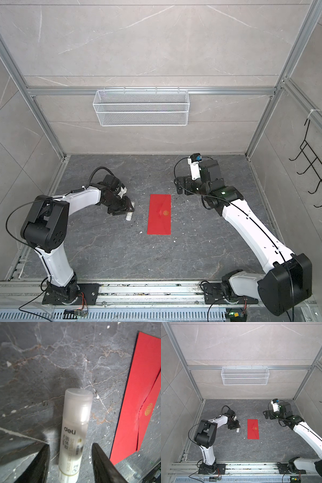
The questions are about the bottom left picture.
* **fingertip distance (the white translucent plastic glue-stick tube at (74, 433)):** 25 millimeters
